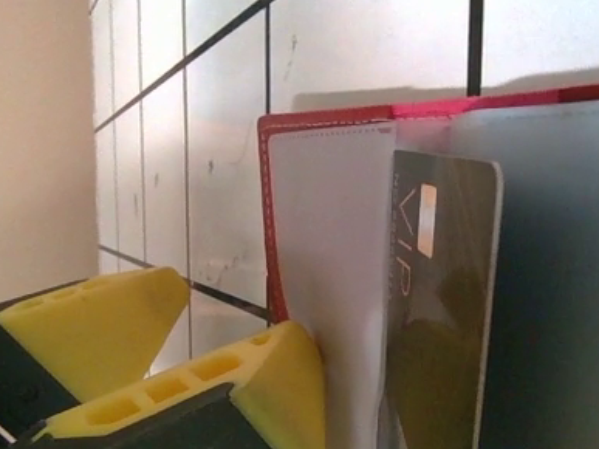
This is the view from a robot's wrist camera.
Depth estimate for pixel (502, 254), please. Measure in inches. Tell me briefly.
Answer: In camera coordinates, pixel (502, 254) has a depth of 3.6 inches.
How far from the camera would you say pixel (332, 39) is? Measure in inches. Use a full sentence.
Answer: From the look of it, pixel (332, 39) is 6.3 inches from the camera.
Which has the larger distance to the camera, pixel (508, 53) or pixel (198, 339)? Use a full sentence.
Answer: Comparing pixel (508, 53) with pixel (198, 339), the object at greater depth is pixel (198, 339).
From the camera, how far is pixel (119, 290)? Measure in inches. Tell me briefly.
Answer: Measured from the camera, pixel (119, 290) is 9.1 inches away.
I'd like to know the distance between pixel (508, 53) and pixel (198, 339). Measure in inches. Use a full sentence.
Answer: Measured in 3D, the distance from pixel (508, 53) to pixel (198, 339) is 8.4 inches.
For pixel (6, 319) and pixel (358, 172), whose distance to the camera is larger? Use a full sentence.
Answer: Between pixel (6, 319) and pixel (358, 172), the more distant from the lens is pixel (6, 319).
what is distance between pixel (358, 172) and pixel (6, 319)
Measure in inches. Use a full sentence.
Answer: The direct distance between pixel (358, 172) and pixel (6, 319) works out to 5.6 inches.
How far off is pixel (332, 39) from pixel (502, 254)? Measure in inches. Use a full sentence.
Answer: In the real scene, pixel (502, 254) and pixel (332, 39) are separated by 3.5 inches, point to point.
